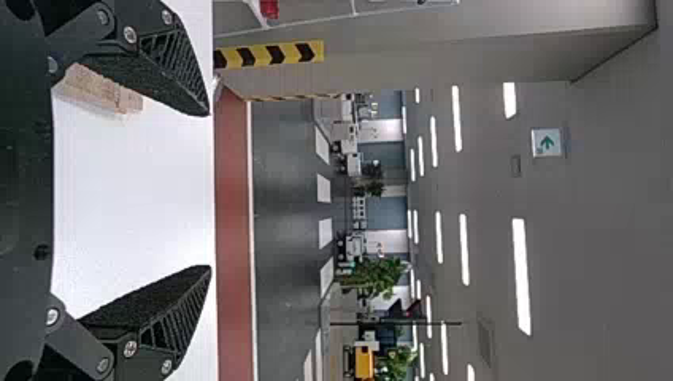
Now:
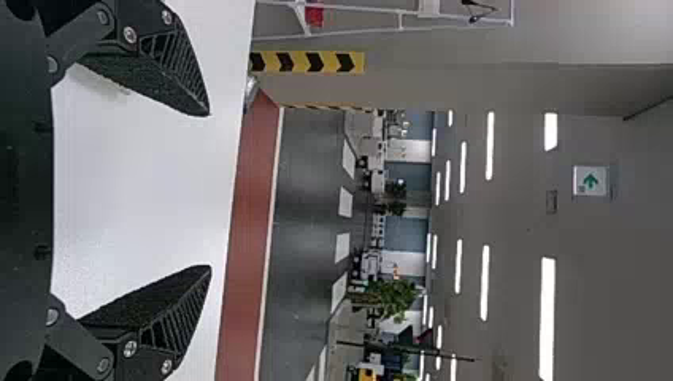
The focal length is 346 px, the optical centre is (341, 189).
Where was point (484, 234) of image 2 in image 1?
[460, 203]
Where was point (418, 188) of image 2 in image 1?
[393, 166]
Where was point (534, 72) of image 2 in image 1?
[484, 45]
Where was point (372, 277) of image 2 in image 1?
[357, 258]
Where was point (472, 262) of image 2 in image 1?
[451, 232]
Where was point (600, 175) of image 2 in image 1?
[555, 136]
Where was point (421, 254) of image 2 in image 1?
[403, 231]
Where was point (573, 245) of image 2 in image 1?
[538, 204]
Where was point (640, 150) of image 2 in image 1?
[587, 109]
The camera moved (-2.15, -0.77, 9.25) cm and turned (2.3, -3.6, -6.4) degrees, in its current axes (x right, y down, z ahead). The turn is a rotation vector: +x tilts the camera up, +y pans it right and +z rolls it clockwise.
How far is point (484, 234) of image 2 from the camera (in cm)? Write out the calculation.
Match in image 1: (460, 203)
Lens distortion: small
With the camera's turn undone = (460, 203) rotated by (-2.3, 3.6, 6.4) degrees = (482, 232)
Parallax in x = 482 - 484 = -2 px, too small to triangulate
Estimated depth ≈ 624.2 cm
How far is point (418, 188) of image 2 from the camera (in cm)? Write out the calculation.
Match in image 1: (393, 166)
Lens distortion: small
With the camera's turn undone = (393, 166) rotated by (-2.3, 3.6, 6.4) degrees = (417, 187)
Parallax in x = 417 - 418 = -1 px, too small to triangulate
Estimated depth ≈ 1436.8 cm
